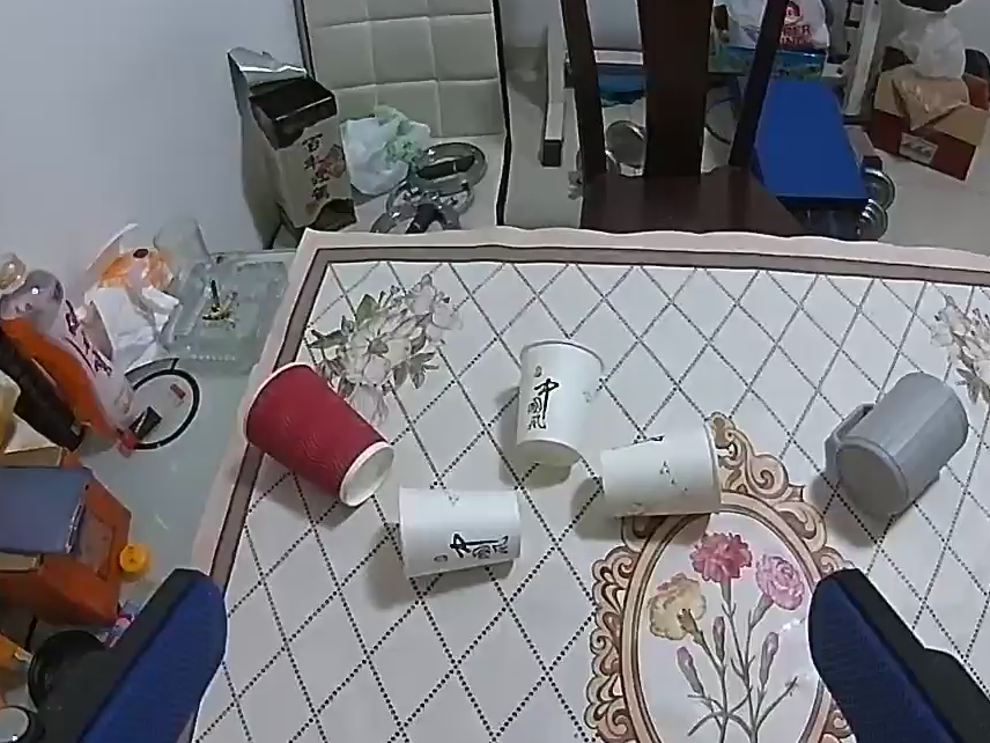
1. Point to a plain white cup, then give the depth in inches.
x=662, y=470, 19.8 in
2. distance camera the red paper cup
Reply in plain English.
Depth: 21.1 in.
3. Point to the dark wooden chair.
x=677, y=45
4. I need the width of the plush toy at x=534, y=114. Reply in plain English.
This image doesn't seem to have a plush toy in it.
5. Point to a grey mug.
x=899, y=444
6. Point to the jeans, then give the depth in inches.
I can't see the jeans here.
